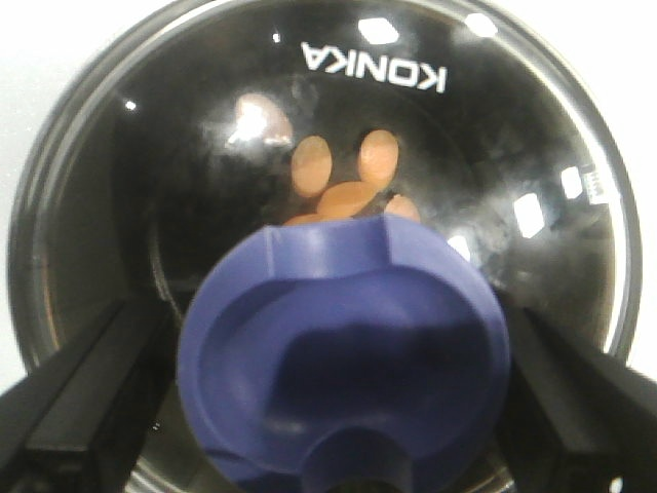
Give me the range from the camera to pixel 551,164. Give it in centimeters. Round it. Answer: 15 cm.
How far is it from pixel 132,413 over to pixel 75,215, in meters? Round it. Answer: 0.08 m.
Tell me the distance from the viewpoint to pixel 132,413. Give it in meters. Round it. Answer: 0.08 m.
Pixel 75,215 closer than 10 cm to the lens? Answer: No.
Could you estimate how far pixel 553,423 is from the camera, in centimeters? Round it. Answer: 8 cm.
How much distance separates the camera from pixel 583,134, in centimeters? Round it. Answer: 14 cm.
